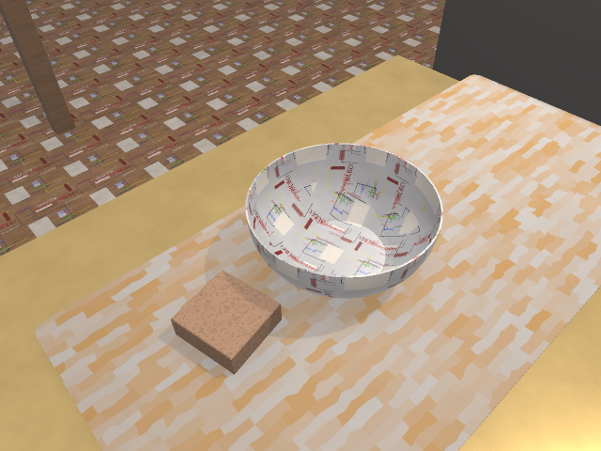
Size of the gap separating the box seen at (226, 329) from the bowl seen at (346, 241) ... 1.9cm
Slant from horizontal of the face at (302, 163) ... 81°
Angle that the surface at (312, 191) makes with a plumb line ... 38°
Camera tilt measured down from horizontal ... 45°
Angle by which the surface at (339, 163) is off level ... 75°
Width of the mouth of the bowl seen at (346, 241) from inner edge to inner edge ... 17.1cm
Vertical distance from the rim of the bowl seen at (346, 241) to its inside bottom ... 6.9cm
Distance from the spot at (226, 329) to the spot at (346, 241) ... 15.8cm
